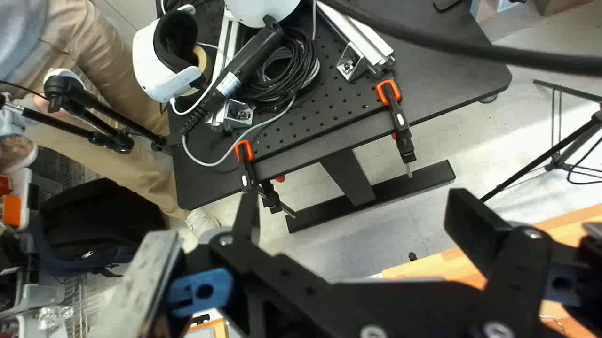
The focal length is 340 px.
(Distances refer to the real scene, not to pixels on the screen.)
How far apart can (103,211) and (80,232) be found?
88mm

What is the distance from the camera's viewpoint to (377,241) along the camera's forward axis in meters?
1.103

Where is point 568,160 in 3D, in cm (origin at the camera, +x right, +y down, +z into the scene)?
(75.9, -2.3, 97.7)

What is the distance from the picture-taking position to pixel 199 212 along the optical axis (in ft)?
4.138

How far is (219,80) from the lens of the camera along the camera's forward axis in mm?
598

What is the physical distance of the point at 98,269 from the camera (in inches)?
44.59

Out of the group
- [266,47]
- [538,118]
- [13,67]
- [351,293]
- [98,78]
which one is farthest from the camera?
[538,118]

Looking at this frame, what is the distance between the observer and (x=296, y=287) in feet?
0.272

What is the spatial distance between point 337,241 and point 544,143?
27.56 inches

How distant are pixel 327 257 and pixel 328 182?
0.260m

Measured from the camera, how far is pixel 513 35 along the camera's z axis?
1.192 m

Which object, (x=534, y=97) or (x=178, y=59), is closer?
(x=178, y=59)

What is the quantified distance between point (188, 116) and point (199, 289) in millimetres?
590

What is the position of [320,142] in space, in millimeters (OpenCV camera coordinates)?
(33, -45, 580)

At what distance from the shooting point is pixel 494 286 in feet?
0.275

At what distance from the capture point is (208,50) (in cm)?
71.4

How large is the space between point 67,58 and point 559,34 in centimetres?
146.8

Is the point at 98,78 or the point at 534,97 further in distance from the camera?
the point at 534,97

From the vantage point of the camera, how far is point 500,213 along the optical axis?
1.013m

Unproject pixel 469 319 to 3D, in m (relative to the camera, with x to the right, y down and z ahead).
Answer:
(0.035, 0.031, 0.071)

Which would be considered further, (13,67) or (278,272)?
(13,67)

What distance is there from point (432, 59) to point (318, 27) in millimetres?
222

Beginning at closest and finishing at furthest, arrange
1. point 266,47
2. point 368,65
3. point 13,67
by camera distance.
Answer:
point 368,65, point 266,47, point 13,67
